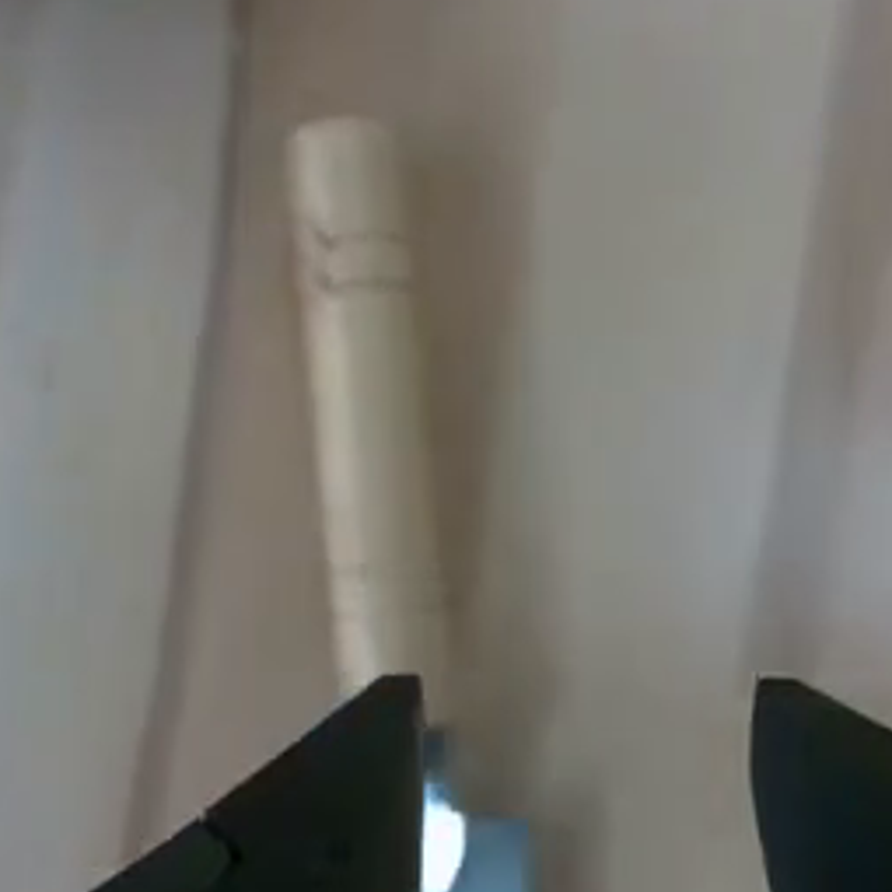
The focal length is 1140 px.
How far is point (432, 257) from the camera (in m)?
0.184
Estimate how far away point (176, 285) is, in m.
0.186
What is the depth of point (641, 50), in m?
0.183
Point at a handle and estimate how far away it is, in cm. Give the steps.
Location: (351, 215)
Opposite edges: (316, 427), (424, 417)
Size in the image = √((424 − 316)² + (427 − 417)²) = 108 px
Physical size ≈ 1.7 cm
Distance = focal length × physical size / size in the image = 1140 × 1.7 / 108 = 17.9 cm
